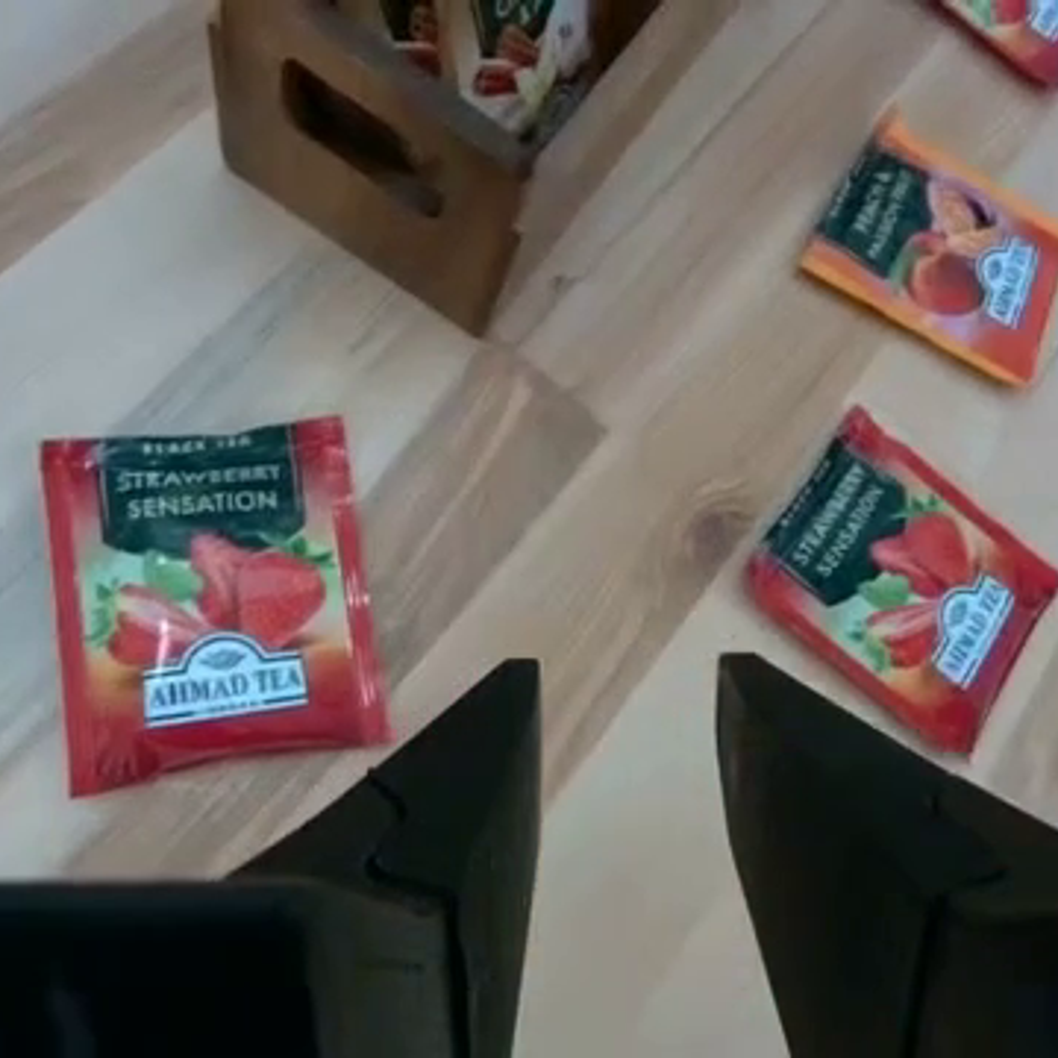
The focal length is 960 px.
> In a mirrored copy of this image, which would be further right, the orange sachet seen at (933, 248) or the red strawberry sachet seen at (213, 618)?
the red strawberry sachet
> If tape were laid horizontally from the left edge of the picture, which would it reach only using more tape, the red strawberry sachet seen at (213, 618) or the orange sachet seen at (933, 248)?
the orange sachet
